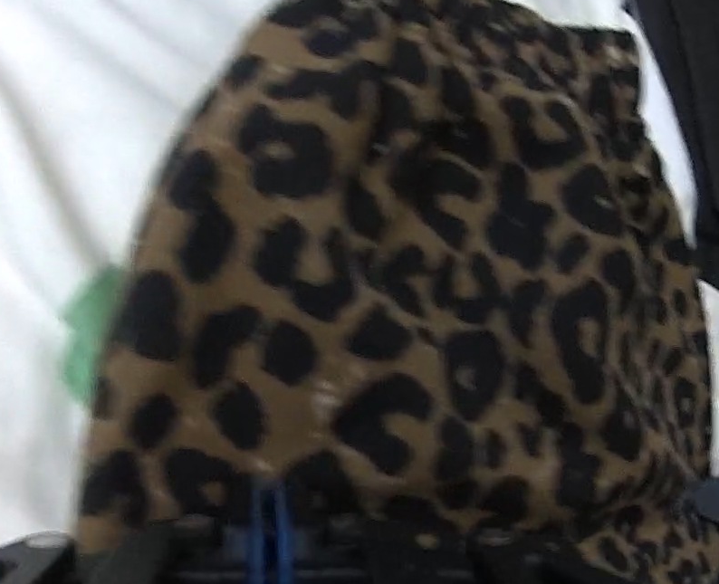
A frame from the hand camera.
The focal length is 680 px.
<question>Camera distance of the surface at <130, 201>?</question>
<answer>6.3 in</answer>
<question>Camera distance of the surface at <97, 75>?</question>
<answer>6.6 in</answer>
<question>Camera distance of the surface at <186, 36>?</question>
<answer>7.4 in</answer>
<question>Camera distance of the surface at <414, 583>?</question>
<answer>3.2 in</answer>
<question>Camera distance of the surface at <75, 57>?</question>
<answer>6.5 in</answer>
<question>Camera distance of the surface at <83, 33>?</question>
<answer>6.7 in</answer>
